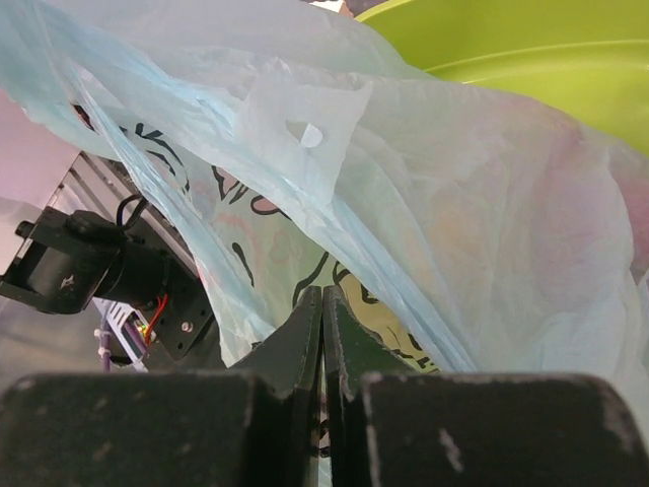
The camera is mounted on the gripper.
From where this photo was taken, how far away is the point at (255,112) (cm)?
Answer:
Looks like 11.5cm.
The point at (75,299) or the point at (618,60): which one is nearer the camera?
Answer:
The nearer one is the point at (618,60).
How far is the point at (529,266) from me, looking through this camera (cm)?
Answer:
Maybe 15.6cm.
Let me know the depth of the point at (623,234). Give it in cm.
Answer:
About 16.5cm from the camera.
